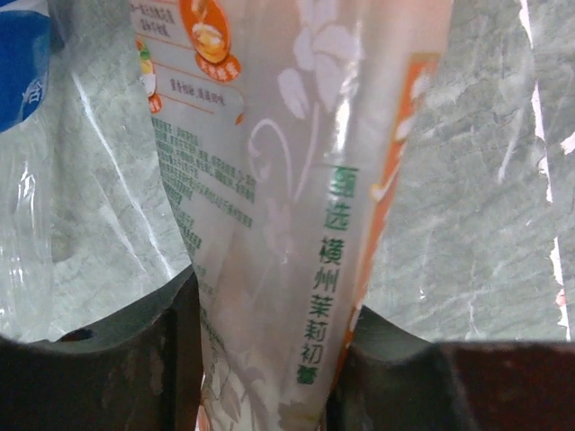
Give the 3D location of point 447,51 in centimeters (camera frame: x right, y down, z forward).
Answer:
(4.3, -4.4, 10.6)

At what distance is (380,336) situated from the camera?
0.246 feet

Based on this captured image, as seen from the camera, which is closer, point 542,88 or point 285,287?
point 285,287

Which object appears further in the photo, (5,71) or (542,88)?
(542,88)

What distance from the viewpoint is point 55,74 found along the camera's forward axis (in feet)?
0.383

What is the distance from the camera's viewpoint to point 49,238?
0.157m

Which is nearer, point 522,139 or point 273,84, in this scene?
point 273,84

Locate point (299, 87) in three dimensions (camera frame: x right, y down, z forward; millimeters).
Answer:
(2, -20, 61)

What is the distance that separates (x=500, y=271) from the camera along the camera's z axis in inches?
5.87

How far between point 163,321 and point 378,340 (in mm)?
45

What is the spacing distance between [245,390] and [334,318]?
0.035 meters

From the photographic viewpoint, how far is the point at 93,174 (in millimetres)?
137

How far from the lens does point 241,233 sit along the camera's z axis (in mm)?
80

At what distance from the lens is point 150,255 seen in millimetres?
159

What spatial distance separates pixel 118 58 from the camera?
0.113 metres

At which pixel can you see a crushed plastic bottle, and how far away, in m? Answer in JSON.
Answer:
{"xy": [290, 181], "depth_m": 0.068}

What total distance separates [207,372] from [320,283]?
5.6 centimetres

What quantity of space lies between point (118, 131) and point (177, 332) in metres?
0.074
